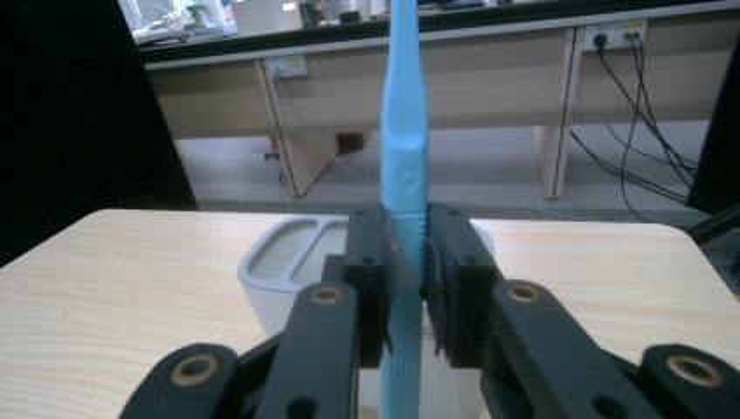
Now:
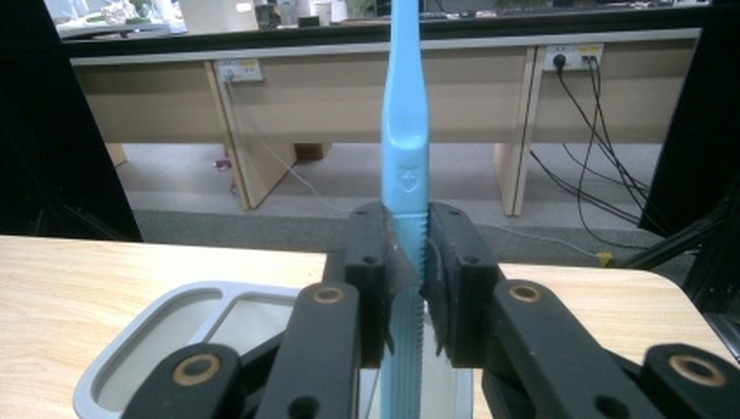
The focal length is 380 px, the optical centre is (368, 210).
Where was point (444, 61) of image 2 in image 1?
[481, 48]
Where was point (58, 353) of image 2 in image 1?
[183, 289]
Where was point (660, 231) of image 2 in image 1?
[710, 209]
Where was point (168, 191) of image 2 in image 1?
[222, 182]
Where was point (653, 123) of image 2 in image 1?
[701, 98]
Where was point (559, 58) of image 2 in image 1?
[600, 37]
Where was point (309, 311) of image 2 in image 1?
on the gripper
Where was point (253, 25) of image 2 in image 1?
[298, 23]
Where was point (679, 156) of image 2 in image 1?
[729, 130]
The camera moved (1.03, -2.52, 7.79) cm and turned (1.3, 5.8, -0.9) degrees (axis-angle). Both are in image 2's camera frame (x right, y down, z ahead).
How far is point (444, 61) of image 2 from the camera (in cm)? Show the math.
Match in image 1: (481, 48)
Lens distortion: small
Corrected for the turn = (481, 48) rotated by (-1.3, -5.8, 0.9) degrees = (442, 63)
Disparity in x = 442 − 444 = -2 px, too small to triangulate
Estimated depth ≈ 123.4 cm
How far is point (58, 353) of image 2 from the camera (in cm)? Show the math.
Match in image 1: (183, 289)
Lens distortion: small
Corrected for the turn = (183, 289) rotated by (-1.3, -5.8, 0.9) degrees = (130, 299)
Disparity in x = 130 − 58 = 72 px
Pixels from centre = 130 − 368 = -238 px
Depth = (focal length × move right − pixels from centre × move ahead) / disparity = (380 × 1.03 − (-238) × 7.79) / 72 = (391.4 − (-1854.02)) / 72 = 2245.42 / 72 = 31.2 cm
